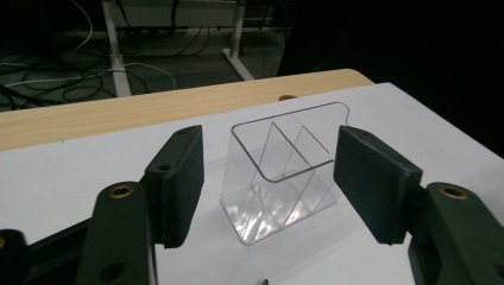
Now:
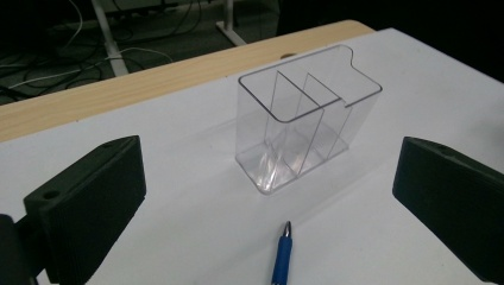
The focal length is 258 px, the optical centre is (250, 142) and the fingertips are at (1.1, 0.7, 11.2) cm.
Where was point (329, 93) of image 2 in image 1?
[321, 148]
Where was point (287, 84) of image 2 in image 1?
[279, 137]
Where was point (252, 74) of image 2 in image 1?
[246, 123]
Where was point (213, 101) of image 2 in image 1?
[206, 136]
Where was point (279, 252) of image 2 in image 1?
out of view
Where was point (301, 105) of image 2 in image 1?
[290, 160]
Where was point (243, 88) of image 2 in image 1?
[235, 138]
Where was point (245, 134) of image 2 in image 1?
[233, 176]
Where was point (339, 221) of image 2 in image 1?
[319, 284]
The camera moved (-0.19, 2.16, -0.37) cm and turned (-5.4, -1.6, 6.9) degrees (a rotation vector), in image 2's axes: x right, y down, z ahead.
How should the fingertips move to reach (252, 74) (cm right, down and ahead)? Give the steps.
Match in image 1: (246, 123)
Lens distortion: small
Corrected for the turn = (246, 123) rotated by (5.4, 1.6, -6.9) degrees = (249, 99)
Disparity in y = 99 - 74 = 25 px
Pixels from centre = 99 - 142 = -43 px
Depth = (focal length × move down - pixels from centre × move ahead) / disparity = (258 × 2.16 - (-43) × (-0.37)) / 25 = (557.28 - 15.91) / 25 = 541.37 / 25 = 21.7 cm
Right of the camera = (x - centre x) × depth / focal length = (252 - 250) × 21.7 / 258 = 0.2 cm
Down from the camera = (y - centre y) × depth / focal length = (74 - 142) × 21.7 / 258 = -5.7 cm
From the fingertips = (right, down, depth) - fingertips = (0.2, -5.7, 21.7) - (1.1, 0.7, 11.2) = (-0.9, -6.4, 10.5) cm
Is that point where the fingertips would close? no
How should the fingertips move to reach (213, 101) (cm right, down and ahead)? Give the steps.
Match in image 1: (206, 136)
Lens distortion: small
Corrected for the turn = (206, 136) rotated by (5.4, 1.6, -6.9) degrees = (211, 117)
Disparity in y = 117 - 101 = 16 px
Pixels from centre = 117 - 142 = -25 px
Depth = (focal length × move down - pixels from centre × move ahead) / disparity = (258 × 2.16 - (-25) × (-0.37)) / 16 = (557.28 - 9.25) / 16 = 548.03 / 16 = 34.3 cm
Right of the camera = (x - centre x) × depth / focal length = (213 - 250) × 34.3 / 258 = -4.9 cm
Down from the camera = (y - centre y) × depth / focal length = (101 - 142) × 34.3 / 258 = -5.5 cm
From the fingertips = (right, down, depth) - fingertips = (-4.9, -5.5, 34.3) - (1.1, 0.7, 11.2) = (-6.0, -6.2, 23.1) cm
Is that point where the fingertips would close? no
